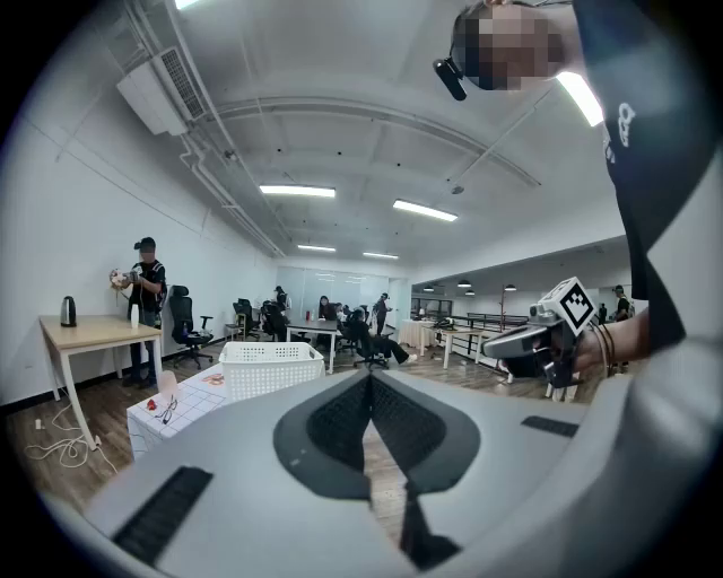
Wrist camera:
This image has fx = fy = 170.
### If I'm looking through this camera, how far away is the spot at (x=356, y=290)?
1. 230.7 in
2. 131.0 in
1. 230.7 in

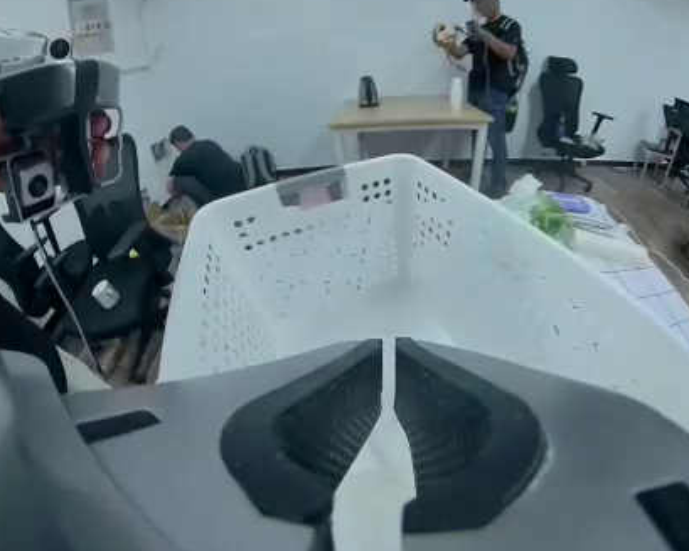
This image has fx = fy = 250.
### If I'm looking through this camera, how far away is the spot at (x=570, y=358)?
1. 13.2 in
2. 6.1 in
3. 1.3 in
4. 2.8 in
2. 6.1 in

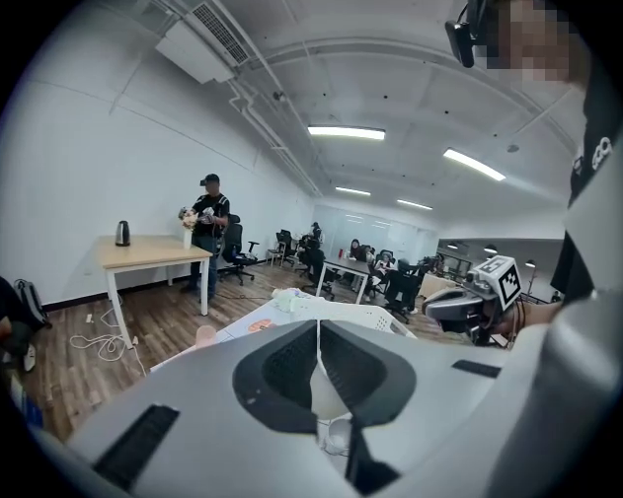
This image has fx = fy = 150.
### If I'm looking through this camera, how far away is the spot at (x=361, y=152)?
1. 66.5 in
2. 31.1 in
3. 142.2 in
3. 142.2 in

